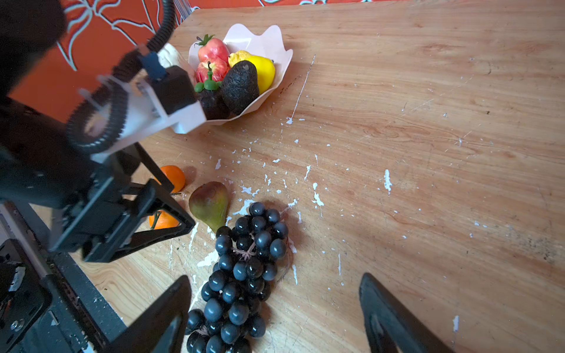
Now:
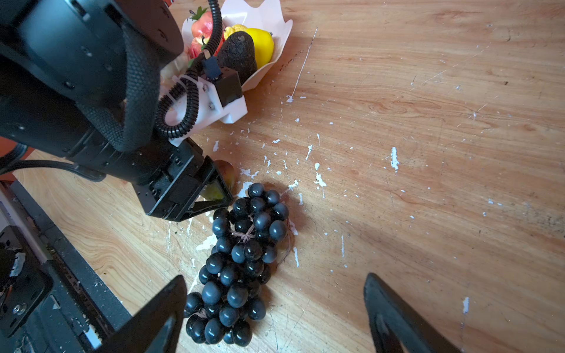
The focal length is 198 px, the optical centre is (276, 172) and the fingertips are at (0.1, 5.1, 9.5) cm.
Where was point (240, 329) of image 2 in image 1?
[240, 347]
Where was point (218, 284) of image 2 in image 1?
[220, 302]
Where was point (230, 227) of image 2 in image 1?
[232, 245]
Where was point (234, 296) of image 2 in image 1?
[236, 314]
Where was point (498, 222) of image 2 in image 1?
[483, 243]
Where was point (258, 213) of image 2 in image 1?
[259, 232]
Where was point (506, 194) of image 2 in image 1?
[490, 216]
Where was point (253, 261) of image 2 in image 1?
[254, 278]
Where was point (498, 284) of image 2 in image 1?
[485, 303]
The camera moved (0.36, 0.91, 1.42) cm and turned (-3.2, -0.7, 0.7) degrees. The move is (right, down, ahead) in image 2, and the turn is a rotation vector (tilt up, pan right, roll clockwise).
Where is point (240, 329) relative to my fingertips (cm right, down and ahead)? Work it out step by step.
Same point in image 1: (240, 347)
Lens distortion: small
Corrected for the turn = (240, 347) rotated by (3.2, 0.7, -0.7) degrees = (246, 328)
Parallax in x = 246 − 240 = 6 px, too small to triangulate
Depth by eye ≈ 18.4 cm
Right of the camera ≈ -3.3 cm
Down from the camera ≈ 13.7 cm
Offset = (right, down, depth) − fingertips = (-3.3, 13.7, 18.4) − (0.1, 5.1, 9.5) = (-3.4, 8.6, 8.9) cm
Between the fingers? no
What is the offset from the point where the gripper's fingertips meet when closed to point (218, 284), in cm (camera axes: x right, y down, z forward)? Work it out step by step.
Same point in image 1: (220, 302)
Lens distortion: small
Corrected for the turn = (220, 302) rotated by (3.2, 0.7, -0.7) degrees = (226, 287)
Parallax in x = 226 − 218 = 8 px, too small to triangulate
Depth by eye ≈ 18.8 cm
Right of the camera ≈ -5.5 cm
Down from the camera ≈ 10.0 cm
Offset = (right, down, depth) − fingertips = (-5.5, 10.0, 18.8) − (0.1, 5.1, 9.5) = (-5.6, 4.9, 9.3) cm
Between the fingers? no
